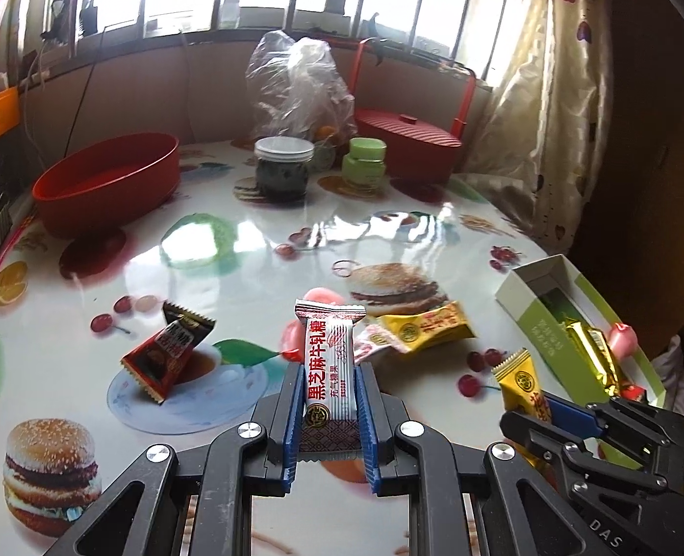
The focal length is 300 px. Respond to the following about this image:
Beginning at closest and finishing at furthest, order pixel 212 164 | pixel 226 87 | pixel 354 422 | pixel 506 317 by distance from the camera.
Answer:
pixel 354 422 < pixel 506 317 < pixel 212 164 < pixel 226 87

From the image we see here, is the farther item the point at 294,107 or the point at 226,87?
the point at 226,87

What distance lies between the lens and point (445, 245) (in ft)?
1.10

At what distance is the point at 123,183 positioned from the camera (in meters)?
0.24

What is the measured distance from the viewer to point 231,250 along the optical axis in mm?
264

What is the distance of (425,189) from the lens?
453 mm

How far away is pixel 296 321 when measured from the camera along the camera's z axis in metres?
0.22

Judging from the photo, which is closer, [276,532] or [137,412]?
[276,532]

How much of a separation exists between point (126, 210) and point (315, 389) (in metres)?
0.29

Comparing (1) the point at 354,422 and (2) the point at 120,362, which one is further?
(2) the point at 120,362

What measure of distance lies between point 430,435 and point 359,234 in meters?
0.26

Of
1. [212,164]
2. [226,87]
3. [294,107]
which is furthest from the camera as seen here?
[226,87]

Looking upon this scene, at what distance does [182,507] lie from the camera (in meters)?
0.06

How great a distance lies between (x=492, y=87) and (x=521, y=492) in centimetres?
94.1

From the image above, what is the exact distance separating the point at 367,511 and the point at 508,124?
88.9 centimetres

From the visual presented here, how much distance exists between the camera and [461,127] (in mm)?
508

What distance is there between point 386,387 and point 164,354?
0.15m

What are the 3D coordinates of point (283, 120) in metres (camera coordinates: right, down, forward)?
(-0.079, -0.222, 0.378)

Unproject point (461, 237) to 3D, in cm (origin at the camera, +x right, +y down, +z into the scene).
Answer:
(15.1, -5.3, 36.0)

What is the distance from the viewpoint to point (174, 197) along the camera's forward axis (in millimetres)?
319

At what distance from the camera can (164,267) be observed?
0.23 metres

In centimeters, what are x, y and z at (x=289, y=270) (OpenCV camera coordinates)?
(-4.5, -0.6, 25.8)

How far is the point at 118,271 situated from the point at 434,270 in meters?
0.30
